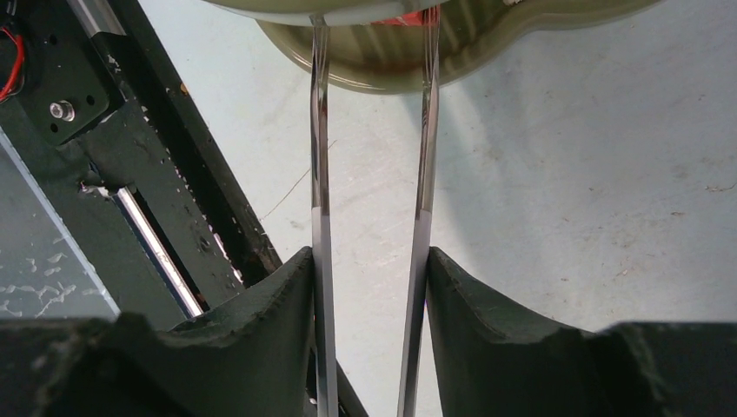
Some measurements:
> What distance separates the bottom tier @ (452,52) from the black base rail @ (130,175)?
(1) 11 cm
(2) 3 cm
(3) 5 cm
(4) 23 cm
4
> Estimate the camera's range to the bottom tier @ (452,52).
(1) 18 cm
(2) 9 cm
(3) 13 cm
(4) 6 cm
1
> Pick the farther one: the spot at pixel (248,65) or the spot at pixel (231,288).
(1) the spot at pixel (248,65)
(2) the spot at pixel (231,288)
2
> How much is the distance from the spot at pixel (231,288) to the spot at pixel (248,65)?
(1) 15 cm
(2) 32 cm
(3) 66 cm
1
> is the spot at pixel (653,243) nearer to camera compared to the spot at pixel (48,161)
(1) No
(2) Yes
2
